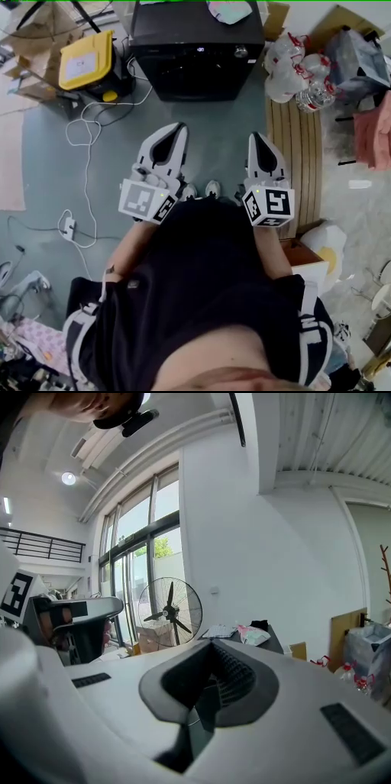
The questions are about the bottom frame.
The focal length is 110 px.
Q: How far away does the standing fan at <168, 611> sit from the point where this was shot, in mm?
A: I'd estimate 1483 mm.
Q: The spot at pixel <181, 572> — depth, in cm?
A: Around 228.8 cm.
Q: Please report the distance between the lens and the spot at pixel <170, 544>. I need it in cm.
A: 244.2 cm from the camera.
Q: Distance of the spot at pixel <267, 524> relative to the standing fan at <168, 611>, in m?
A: It's about 1.760 m.
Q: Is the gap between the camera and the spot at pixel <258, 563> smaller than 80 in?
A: Yes
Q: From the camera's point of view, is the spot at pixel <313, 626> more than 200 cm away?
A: No
